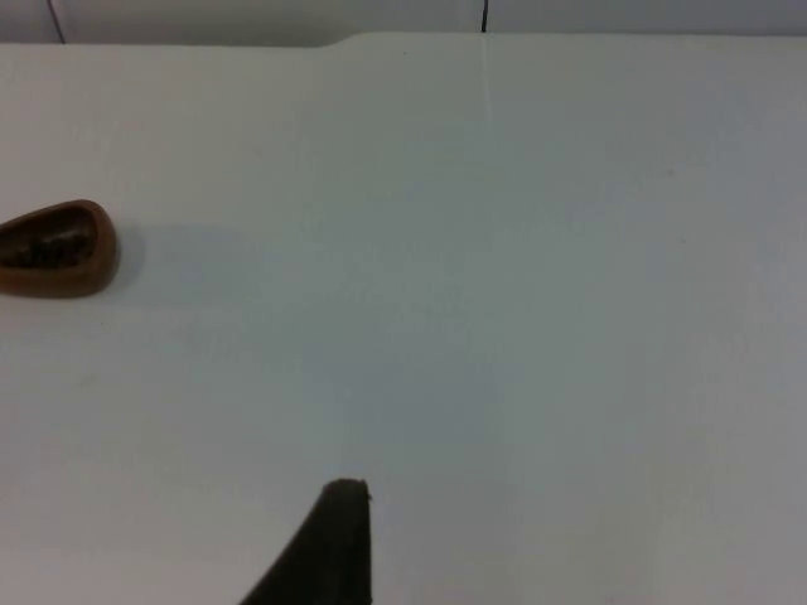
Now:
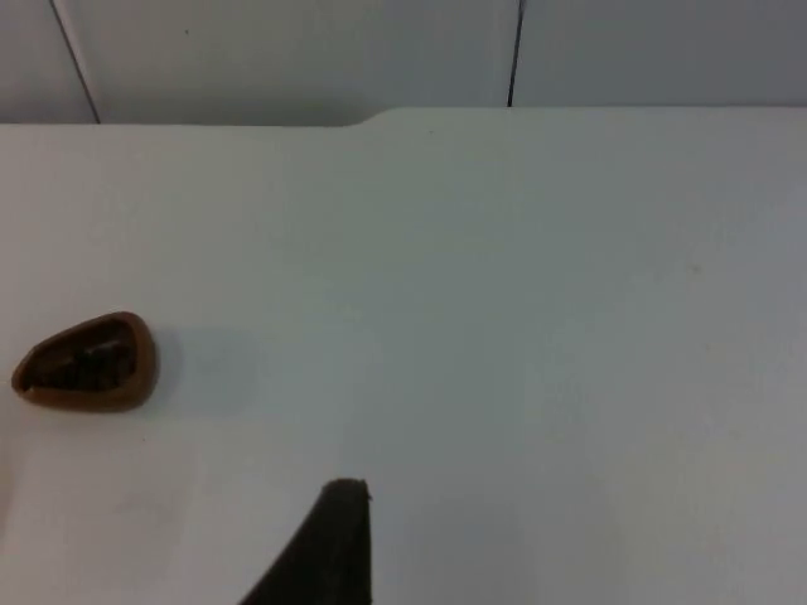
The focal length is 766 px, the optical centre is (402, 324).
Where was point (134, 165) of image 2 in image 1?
[100, 79]
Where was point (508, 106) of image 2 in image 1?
[483, 32]
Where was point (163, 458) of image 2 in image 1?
[122, 340]
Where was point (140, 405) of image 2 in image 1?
[99, 291]
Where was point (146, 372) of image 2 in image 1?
[106, 256]
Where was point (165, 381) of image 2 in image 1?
[127, 270]
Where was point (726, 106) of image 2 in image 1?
[700, 35]
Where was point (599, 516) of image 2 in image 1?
[578, 391]
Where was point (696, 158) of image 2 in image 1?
[672, 77]
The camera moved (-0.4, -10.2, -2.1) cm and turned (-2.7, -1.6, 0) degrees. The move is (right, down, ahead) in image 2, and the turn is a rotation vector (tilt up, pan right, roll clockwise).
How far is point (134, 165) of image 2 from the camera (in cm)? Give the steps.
In image 1: (100, 79)
Lens distortion: small
With the camera's turn undone = (100, 79) rotated by (2.7, 1.6, 0) degrees = (120, 41)
Shift in y = 41 - 165 = -124 px
Pixels from centre = 41 - 324 = -283 px
Depth = (focal length · move down - pixels from centre · move ahead) / shift = (766 · (-10.2) - (-283) · (-2.1)) / (-124) = (-7813.2 - 594.3) / (-124) = -8407.5 / (-124) = 67.8 cm
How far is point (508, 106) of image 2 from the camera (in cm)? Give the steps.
In image 1: (483, 32)
Lens distortion: small
With the camera's turn undone = (483, 32) rotated by (2.7, 1.6, 0) degrees = (506, -11)
Shift in y = -11 - 106 = -117 px
Pixels from centre = -11 - 324 = -335 px
Depth = (focal length · move down - pixels from centre · move ahead) / shift = (766 · (-10.2) - (-335) · (-2.1)) / (-117) = (-7813.2 - 703.5) / (-117) = -8516.7 / (-117) = 72.8 cm
